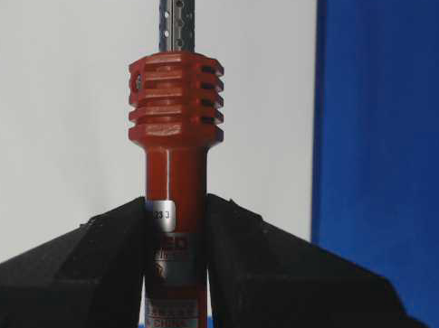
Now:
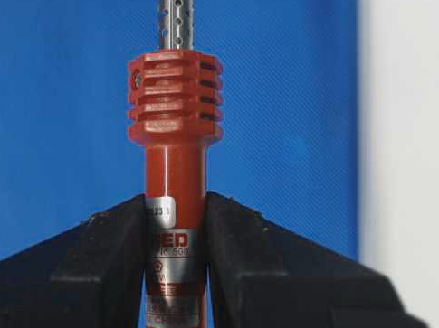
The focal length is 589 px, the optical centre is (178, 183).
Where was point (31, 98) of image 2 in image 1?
out of view
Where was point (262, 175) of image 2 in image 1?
out of view
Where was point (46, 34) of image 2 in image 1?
out of view
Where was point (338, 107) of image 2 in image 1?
out of view
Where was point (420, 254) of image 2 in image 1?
out of view
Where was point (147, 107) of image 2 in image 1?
moved
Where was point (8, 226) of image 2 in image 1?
out of view
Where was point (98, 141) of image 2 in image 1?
out of view
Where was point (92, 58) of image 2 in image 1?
out of view
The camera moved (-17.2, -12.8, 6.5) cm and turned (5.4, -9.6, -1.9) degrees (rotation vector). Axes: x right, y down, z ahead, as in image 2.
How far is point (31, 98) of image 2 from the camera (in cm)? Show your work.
In image 1: out of view, so can't triangulate
Depth by eye: about 25.7 cm
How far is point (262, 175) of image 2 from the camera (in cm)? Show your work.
In image 1: out of view, so can't triangulate
Depth by eye: about 26.2 cm
